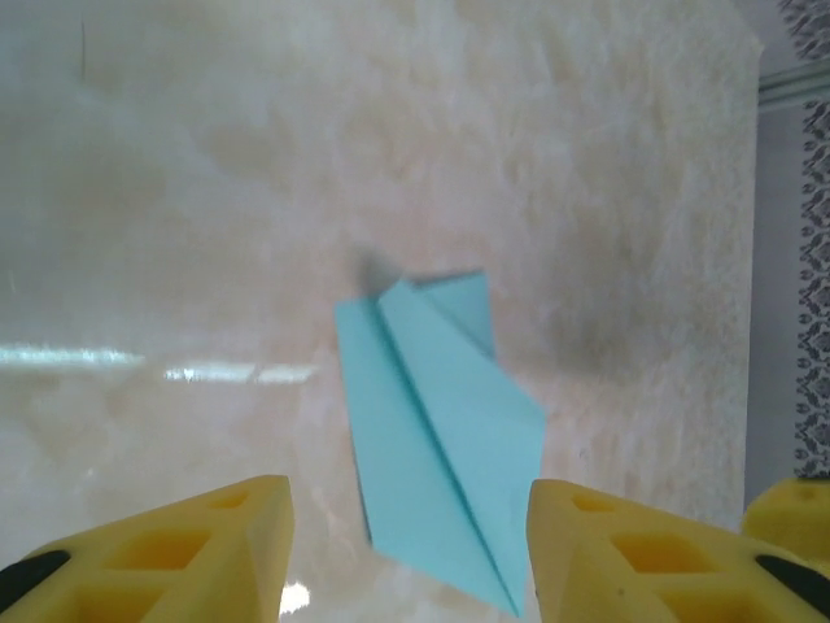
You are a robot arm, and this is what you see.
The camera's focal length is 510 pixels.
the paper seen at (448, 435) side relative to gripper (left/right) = Right
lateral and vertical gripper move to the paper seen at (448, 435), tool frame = Right by 2 cm, down by 8 cm
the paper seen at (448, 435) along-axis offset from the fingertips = 12 cm
